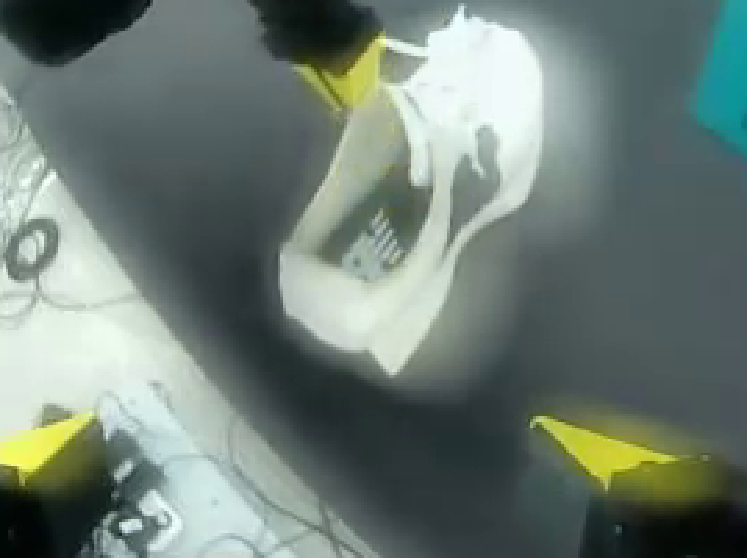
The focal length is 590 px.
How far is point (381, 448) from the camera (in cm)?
35.0
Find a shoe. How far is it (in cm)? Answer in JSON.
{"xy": [437, 154], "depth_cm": 33.0}
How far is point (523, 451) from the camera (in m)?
0.33
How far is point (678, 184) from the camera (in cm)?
38.5
